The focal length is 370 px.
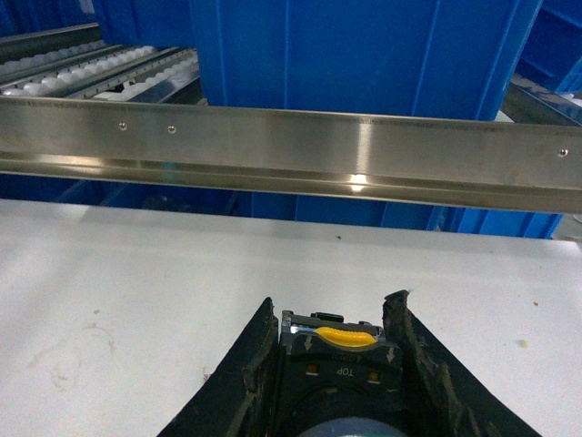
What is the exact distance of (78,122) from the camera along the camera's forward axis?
1.321ft

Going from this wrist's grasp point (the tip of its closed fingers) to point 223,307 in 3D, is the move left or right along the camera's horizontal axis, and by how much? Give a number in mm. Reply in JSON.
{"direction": "left", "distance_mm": 95}

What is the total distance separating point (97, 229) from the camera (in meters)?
0.497

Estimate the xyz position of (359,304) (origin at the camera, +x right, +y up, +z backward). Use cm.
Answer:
(6.7, -9.2, -41.5)

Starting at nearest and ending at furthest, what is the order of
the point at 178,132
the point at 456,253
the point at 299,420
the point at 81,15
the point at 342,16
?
1. the point at 299,420
2. the point at 342,16
3. the point at 178,132
4. the point at 456,253
5. the point at 81,15

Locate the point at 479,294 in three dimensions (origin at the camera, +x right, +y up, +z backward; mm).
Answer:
(211, -84, -430)

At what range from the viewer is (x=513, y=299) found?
0.427m

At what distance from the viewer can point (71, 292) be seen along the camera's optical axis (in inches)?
16.54

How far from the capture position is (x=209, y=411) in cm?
6.1

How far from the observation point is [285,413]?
0.076 m

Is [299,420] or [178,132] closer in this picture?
[299,420]

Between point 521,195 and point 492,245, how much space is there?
0.095 m

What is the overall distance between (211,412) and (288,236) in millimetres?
430

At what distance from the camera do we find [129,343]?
37.3 centimetres

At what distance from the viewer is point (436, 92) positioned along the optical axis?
0.368 metres

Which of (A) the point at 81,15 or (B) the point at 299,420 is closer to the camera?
(B) the point at 299,420

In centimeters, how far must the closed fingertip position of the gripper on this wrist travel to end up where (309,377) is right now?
2.4

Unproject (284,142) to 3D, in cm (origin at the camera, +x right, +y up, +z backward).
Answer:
(-1.7, 8.5, -38.6)

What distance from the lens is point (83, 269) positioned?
446 mm

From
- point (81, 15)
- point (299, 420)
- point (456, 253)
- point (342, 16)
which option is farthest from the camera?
point (81, 15)

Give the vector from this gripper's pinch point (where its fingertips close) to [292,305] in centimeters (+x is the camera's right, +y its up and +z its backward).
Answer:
(-1.8, -6.9, -30.9)

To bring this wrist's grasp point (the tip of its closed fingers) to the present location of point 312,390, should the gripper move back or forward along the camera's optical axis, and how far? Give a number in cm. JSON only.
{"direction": "back", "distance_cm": 2.2}

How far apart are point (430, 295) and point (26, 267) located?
1.612ft

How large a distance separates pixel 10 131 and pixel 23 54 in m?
0.501

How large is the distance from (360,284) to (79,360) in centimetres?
30.6

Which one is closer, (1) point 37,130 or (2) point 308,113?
(2) point 308,113

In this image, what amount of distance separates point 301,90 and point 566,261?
1.308ft
